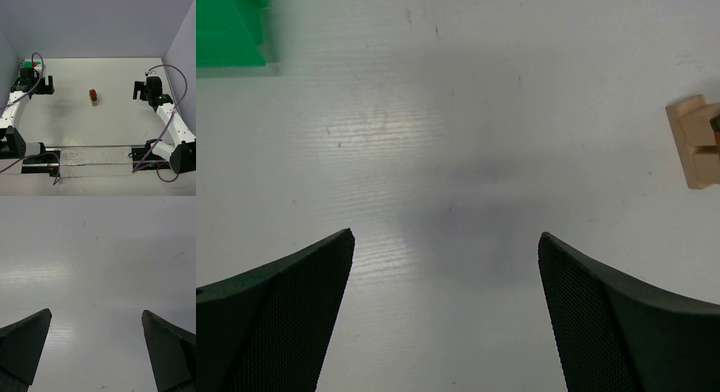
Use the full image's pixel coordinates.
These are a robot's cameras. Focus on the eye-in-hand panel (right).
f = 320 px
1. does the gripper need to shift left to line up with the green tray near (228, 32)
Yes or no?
yes
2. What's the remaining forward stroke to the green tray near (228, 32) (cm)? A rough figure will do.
That'd be 15 centimeters.
